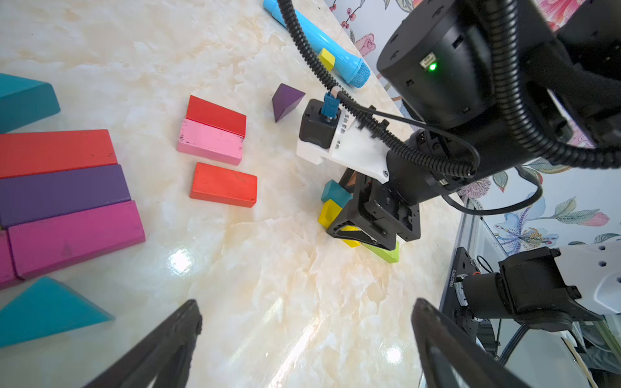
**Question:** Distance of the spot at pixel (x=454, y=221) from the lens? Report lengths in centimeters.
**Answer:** 49.3cm

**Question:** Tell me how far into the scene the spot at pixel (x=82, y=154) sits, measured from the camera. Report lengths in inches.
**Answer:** 6.2in

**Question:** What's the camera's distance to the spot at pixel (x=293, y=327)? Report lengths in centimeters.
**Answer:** 20.7cm

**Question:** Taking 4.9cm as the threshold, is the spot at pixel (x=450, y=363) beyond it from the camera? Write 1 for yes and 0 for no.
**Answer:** 1

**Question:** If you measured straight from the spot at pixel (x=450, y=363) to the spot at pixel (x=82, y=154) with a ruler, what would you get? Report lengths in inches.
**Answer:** 9.5in

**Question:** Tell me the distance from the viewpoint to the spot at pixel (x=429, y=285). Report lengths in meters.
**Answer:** 0.351m

